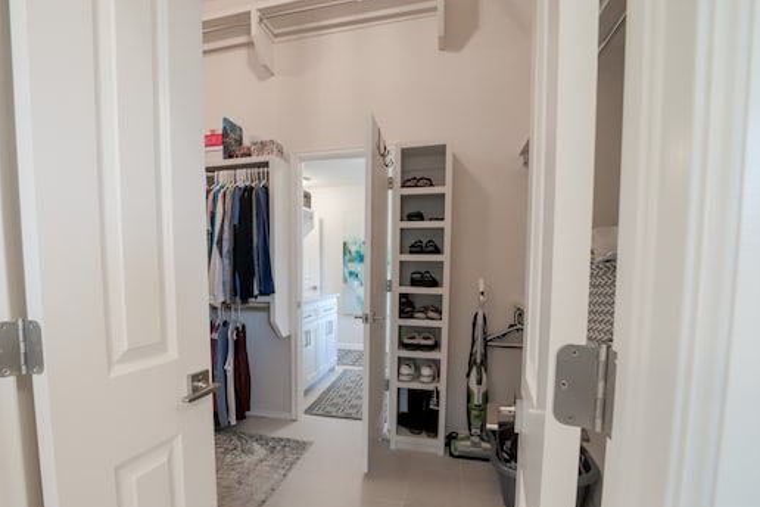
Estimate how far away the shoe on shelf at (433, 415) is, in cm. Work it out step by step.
Edges: (434, 389), (432, 437)
True size parallel to the image plane: about 34.4 cm
Apparent size = sqrt((434 - 432)^2 + (437 - 389)^2) = 48 px
Focal length: about 370 px
Depth = focal length * true size / apparent size = 370 * 34.4 / 48 = 265.2 cm
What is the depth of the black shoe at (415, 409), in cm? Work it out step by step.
Edges: (419, 389), (414, 435)
True size parallel to the image plane: about 33.5 cm
Apparent size = sqrt((419 - 414)^2 + (435 - 389)^2) = 46 px
Depth = focal length * true size / apparent size = 370 * 33.5 / 46 = 269.5 cm
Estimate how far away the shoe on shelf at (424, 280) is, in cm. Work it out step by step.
Edges: (409, 280), (438, 280)
True size parallel to the image plane: about 19.8 cm
Apparent size = 438 - 409 = 29 px
Depth = focal length * true size / apparent size = 370 * 19.8 / 29 = 252.6 cm
